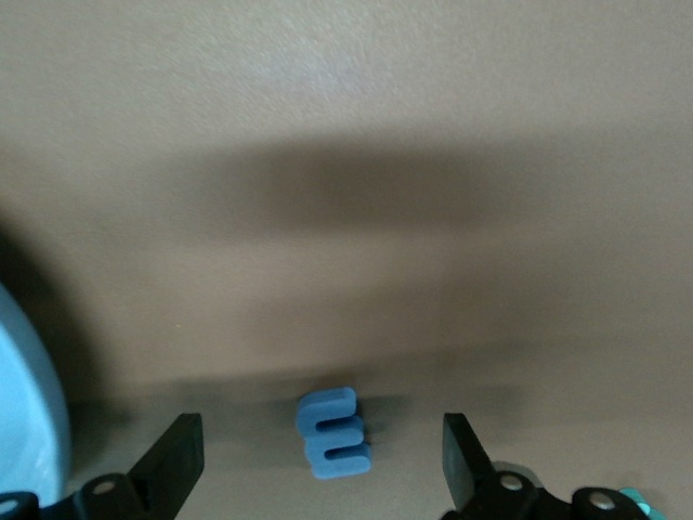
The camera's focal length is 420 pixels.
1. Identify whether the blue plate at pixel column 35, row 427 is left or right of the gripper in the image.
left
